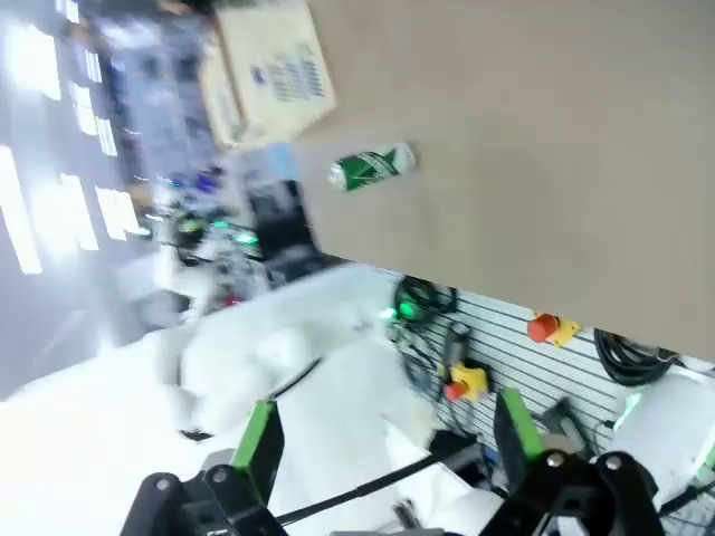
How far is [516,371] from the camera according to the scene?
2.434ft

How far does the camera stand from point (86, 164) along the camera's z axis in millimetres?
4344

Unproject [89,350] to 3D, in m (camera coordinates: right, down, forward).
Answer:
(-2.348, 0.626, 2.909)

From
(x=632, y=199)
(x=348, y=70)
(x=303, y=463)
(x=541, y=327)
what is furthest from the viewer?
(x=303, y=463)

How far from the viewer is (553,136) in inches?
14.39

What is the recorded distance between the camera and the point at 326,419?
2163 millimetres

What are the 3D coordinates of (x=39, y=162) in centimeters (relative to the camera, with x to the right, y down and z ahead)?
(-303.0, -108.0, 283.5)

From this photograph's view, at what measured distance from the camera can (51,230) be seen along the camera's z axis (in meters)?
2.851

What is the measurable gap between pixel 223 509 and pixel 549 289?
17.81 inches

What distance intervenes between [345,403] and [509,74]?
6.741ft

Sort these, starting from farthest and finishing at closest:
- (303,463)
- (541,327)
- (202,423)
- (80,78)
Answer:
1. (80,78)
2. (303,463)
3. (202,423)
4. (541,327)

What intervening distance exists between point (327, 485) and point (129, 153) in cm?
494.3

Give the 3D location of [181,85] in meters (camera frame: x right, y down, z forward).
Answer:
(-2.568, -2.727, 4.919)

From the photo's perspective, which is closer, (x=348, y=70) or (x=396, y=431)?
(x=348, y=70)

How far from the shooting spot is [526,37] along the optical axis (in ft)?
1.112

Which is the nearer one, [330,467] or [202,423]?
[202,423]

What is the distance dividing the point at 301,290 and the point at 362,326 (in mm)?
1037

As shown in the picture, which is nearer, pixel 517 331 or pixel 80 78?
pixel 517 331

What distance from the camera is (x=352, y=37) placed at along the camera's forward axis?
0.618 meters

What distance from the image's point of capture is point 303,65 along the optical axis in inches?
27.80

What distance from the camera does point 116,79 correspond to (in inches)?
170.73

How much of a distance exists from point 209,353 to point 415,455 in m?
1.093

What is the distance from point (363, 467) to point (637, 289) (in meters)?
2.381
